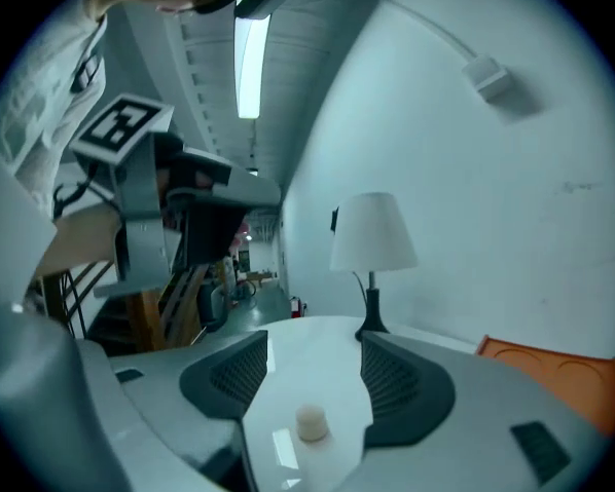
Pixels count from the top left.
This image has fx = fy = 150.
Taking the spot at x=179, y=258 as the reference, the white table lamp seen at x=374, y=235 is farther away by 0.166 m.
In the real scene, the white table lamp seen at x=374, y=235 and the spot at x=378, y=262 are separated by 0.053 m, point to point.
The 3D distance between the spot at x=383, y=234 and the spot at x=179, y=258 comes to 0.314 m.
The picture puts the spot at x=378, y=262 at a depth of 0.273 m.
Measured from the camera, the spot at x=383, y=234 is 0.284 m away.
